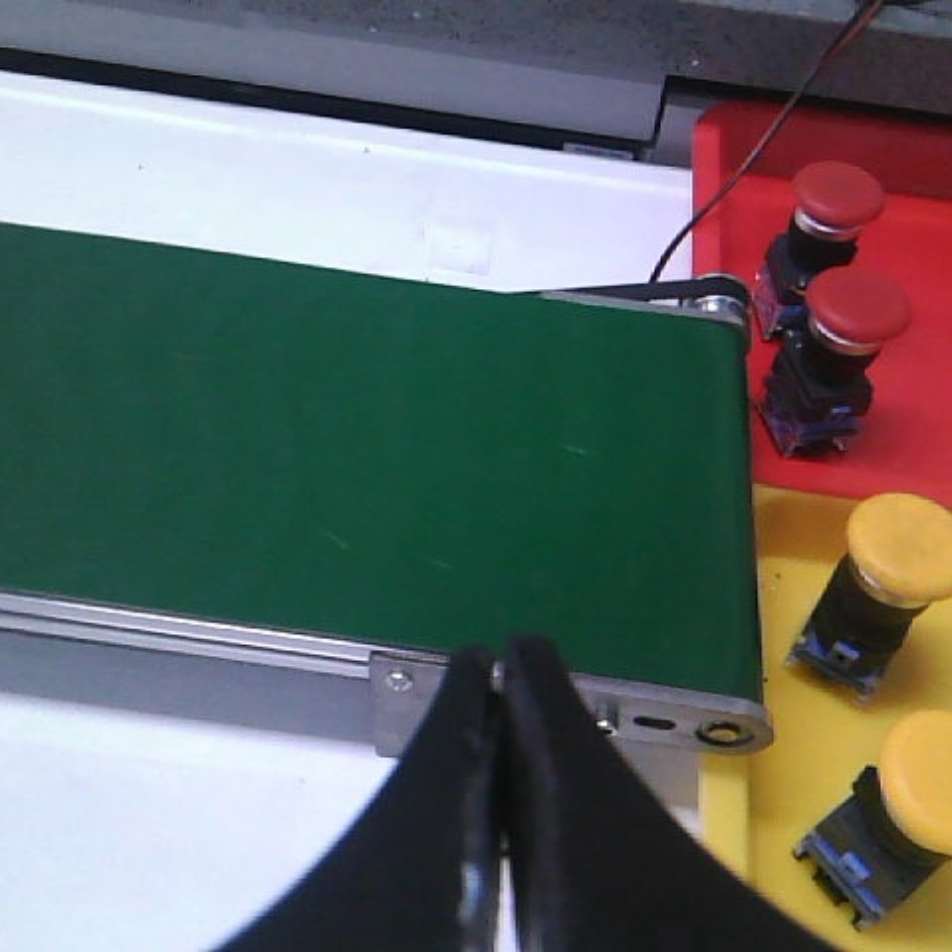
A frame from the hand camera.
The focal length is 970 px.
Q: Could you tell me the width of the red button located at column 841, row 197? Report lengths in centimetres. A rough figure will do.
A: 3 centimeters
